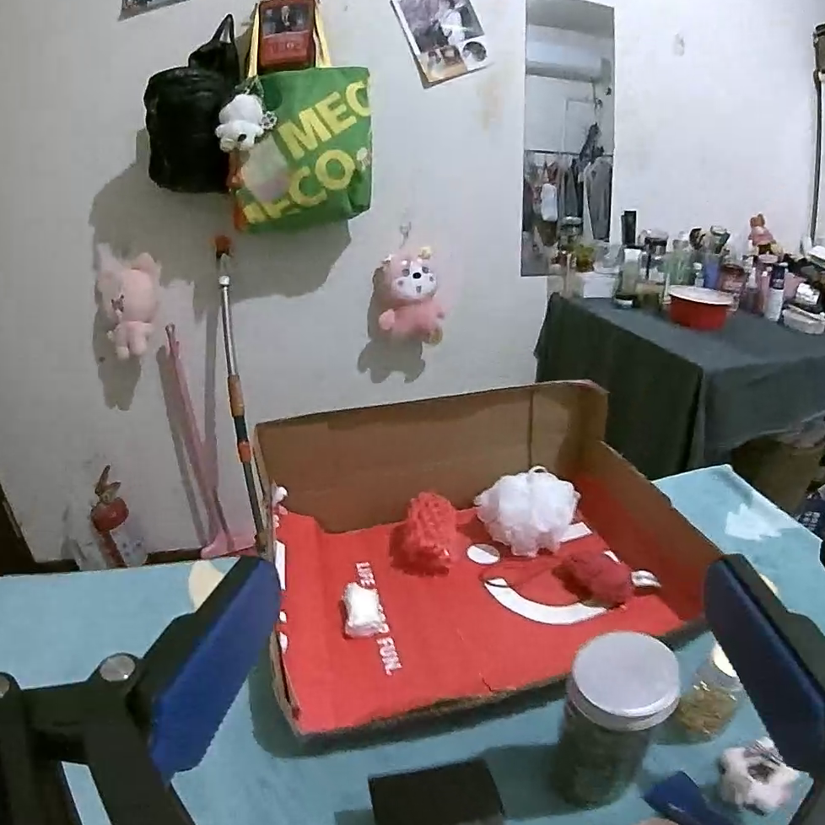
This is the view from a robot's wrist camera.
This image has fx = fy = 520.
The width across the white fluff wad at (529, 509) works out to 84 mm.
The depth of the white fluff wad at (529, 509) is 478 mm.
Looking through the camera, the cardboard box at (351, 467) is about 490 mm away.
